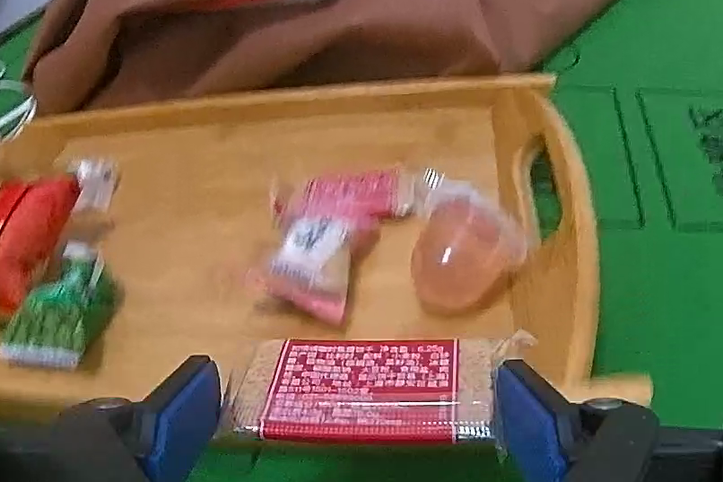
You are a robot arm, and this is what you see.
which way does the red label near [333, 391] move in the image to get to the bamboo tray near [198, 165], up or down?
Up.
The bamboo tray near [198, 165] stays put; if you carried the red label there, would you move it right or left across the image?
Left.
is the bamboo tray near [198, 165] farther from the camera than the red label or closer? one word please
Farther.
